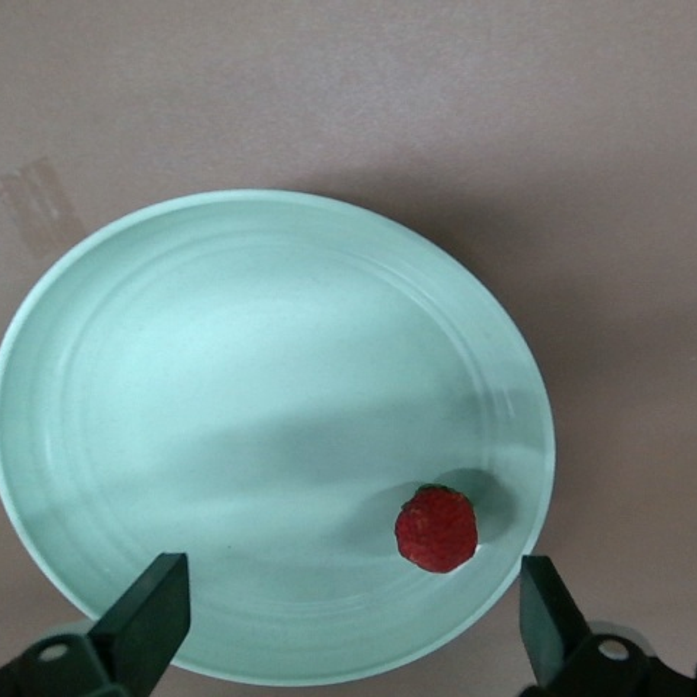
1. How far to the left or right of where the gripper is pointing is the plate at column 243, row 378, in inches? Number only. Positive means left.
1.8
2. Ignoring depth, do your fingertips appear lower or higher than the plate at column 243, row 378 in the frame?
lower
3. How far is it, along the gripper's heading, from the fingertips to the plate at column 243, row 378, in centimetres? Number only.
5.2
